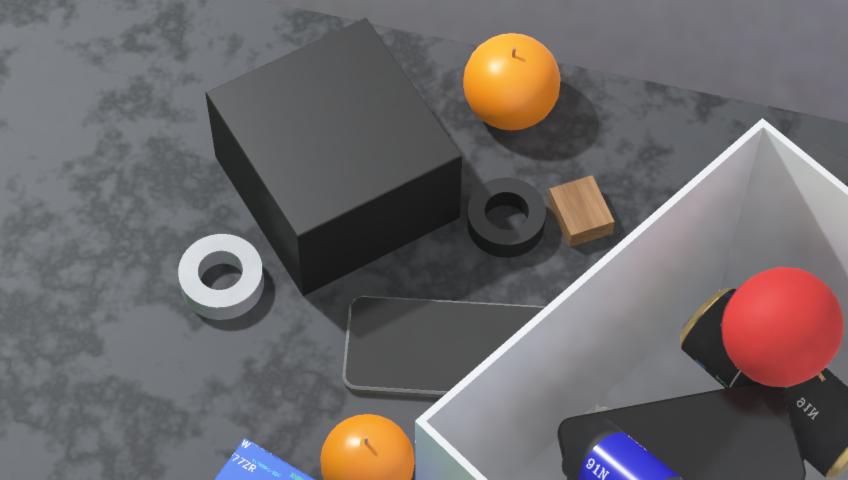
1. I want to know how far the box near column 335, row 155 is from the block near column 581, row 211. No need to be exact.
0.2 m
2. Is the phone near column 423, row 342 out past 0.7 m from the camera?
Yep
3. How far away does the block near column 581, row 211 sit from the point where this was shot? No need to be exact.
1.5 m
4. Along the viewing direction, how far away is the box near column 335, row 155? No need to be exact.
1.4 m
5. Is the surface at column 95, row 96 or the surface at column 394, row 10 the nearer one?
The surface at column 95, row 96
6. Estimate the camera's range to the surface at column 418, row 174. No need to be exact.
1.4 m
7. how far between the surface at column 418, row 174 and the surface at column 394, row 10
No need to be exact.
0.7 m
